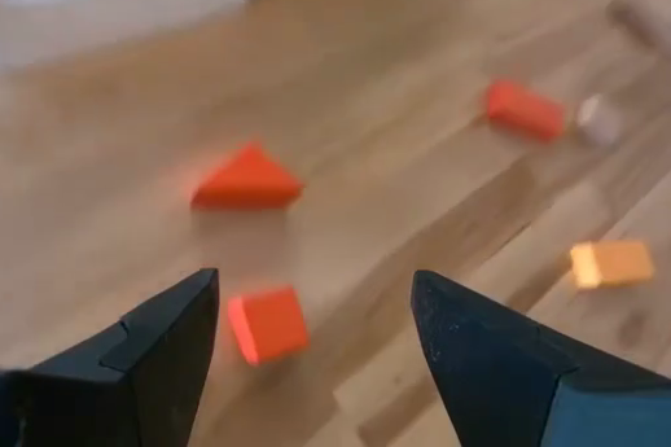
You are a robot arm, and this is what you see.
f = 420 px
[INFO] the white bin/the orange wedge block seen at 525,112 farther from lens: orange wedge block
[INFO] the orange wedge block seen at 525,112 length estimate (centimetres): 6.5
